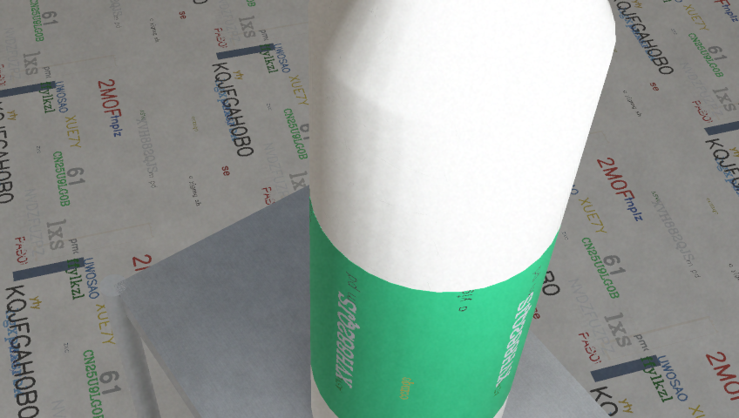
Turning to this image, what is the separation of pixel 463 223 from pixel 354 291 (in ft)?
0.200

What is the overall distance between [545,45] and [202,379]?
0.905ft

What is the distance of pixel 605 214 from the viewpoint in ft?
4.110

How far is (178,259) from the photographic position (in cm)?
52.6

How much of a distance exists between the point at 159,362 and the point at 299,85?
892 millimetres

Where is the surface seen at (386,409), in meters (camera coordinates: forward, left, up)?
(0.403, -0.007, -0.077)

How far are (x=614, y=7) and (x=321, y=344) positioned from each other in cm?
118.5

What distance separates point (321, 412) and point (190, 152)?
2.862ft

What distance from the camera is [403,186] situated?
0.298 m

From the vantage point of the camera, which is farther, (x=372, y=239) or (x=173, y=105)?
(x=173, y=105)

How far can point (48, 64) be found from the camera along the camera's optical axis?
136.8cm

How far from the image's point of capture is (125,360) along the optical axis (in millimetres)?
560

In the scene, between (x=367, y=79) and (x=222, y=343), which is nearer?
(x=367, y=79)

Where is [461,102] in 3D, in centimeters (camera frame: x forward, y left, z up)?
(27.1, -2.4, 2.8)

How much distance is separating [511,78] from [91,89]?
1150 millimetres

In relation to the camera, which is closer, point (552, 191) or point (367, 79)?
point (367, 79)

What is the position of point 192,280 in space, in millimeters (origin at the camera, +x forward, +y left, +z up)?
(519, 87, -35)

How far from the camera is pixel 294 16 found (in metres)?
1.444

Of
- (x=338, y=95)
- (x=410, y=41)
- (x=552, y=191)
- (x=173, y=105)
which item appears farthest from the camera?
(x=173, y=105)

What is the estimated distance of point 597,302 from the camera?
117.5cm

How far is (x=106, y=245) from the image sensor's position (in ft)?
3.925

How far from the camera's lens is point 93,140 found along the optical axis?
4.238 ft

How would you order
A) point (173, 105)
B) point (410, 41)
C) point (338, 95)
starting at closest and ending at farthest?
point (410, 41), point (338, 95), point (173, 105)
